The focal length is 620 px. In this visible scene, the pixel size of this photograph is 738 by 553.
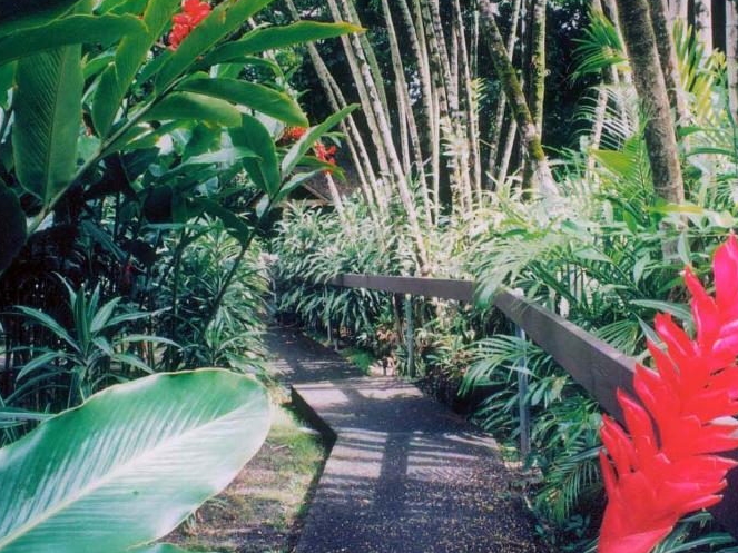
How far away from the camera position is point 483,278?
2157 mm

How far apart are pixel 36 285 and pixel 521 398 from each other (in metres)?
1.77

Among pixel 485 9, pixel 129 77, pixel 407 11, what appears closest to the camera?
pixel 129 77

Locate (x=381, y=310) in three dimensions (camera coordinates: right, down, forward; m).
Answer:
(0.12, 0.34, 6.03)

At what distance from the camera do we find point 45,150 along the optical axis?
2.70 ft

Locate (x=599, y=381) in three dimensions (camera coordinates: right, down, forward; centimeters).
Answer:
(38, 17, 103)

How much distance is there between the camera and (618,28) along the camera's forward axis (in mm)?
2531

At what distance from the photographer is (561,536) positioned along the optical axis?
2.03m

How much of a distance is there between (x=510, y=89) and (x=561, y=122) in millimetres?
9281

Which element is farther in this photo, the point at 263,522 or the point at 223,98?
the point at 263,522

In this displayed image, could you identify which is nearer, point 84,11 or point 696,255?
point 84,11

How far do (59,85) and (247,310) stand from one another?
365cm

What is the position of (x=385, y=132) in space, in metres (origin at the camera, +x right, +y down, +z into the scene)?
(0.14, -1.18, 5.10)

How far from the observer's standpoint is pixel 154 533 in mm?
421

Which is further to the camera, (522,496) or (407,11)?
(407,11)

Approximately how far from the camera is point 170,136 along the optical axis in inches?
77.9

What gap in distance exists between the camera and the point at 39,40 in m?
0.62

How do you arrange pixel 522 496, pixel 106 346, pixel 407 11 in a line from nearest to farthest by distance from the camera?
pixel 106 346
pixel 522 496
pixel 407 11

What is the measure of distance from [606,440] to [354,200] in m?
7.38

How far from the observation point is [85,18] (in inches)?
24.2

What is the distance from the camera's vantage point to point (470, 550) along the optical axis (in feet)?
6.48

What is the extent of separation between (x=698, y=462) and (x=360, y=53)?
16.1 ft

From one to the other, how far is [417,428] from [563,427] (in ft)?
4.63
